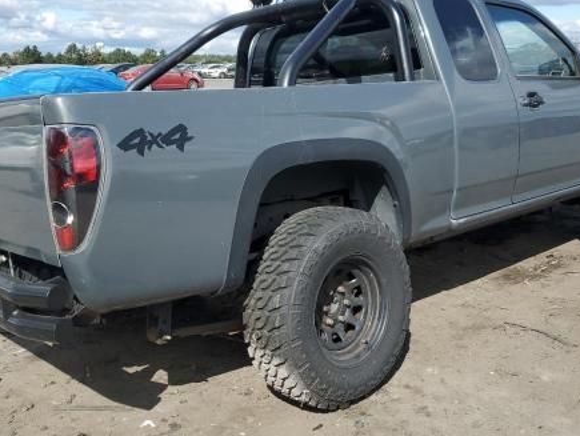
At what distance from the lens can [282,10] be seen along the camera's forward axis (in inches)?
168

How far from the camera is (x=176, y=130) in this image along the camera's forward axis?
102 inches

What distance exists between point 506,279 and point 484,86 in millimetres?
1622

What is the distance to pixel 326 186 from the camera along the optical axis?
3561 mm

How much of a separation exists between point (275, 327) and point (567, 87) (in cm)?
290

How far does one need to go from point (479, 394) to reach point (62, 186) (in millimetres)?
2089

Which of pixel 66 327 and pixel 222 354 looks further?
pixel 222 354

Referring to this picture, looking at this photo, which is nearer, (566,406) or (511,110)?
(566,406)

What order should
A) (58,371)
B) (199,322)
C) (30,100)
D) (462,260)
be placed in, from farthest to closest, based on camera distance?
1. (462,260)
2. (58,371)
3. (199,322)
4. (30,100)

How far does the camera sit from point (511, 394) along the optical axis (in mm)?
3312

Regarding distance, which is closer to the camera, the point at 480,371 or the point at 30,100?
the point at 30,100

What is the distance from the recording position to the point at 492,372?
11.6ft

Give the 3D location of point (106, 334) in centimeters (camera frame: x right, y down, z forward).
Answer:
(-107, 67, 416)

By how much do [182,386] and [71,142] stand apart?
1.56 metres

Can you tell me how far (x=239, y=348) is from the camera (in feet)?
13.0

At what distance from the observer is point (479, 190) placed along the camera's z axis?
395cm

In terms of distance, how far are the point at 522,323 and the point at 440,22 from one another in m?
1.80

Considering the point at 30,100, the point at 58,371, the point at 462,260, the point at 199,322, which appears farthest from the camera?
the point at 462,260

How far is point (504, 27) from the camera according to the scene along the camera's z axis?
4.40 meters

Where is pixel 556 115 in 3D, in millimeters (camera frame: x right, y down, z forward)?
(1696, -653, 4487)

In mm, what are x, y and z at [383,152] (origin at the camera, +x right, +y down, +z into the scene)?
(440, -308, 3337)

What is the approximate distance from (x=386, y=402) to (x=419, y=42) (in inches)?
74.5

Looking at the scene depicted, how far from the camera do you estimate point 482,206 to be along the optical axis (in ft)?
13.2
